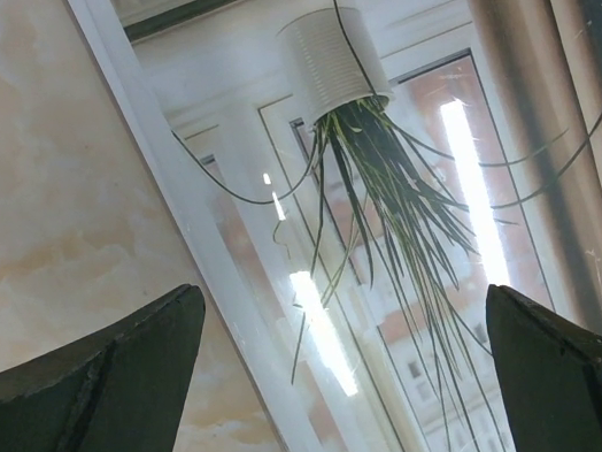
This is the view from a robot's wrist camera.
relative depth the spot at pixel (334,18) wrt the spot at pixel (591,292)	-40 millimeters
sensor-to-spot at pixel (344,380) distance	265 millimeters
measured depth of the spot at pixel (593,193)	266 millimeters
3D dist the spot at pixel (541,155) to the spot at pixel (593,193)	41 millimeters
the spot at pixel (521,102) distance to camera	252 millimeters
